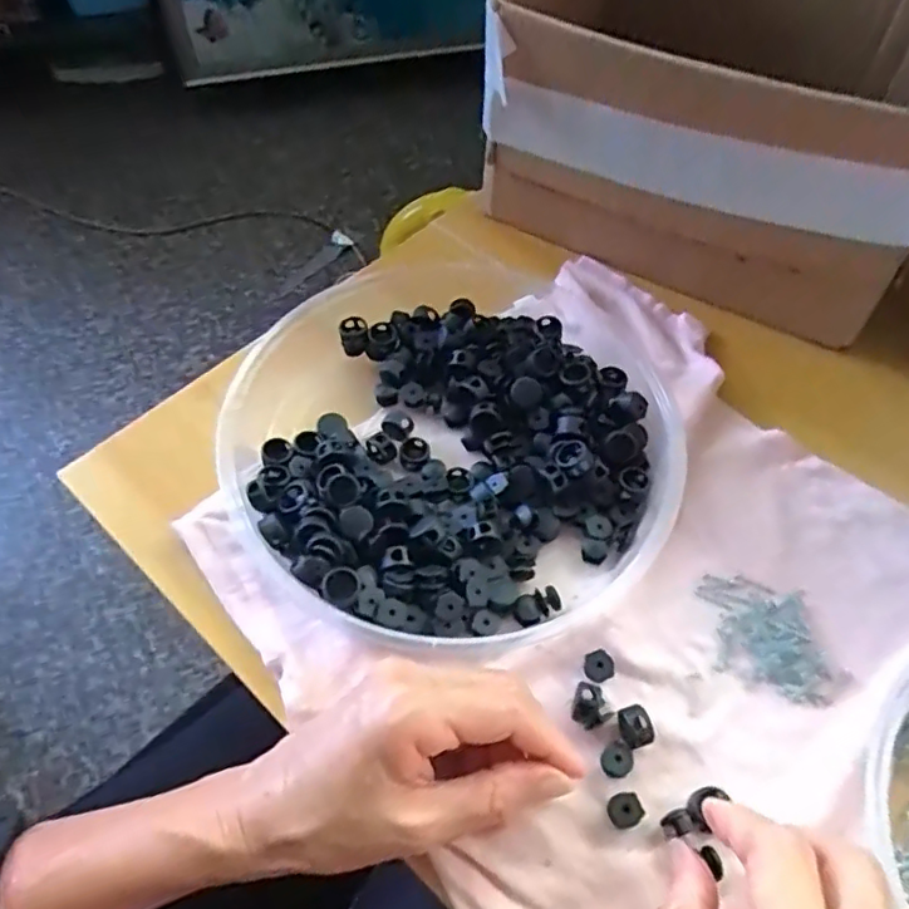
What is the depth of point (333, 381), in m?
0.373
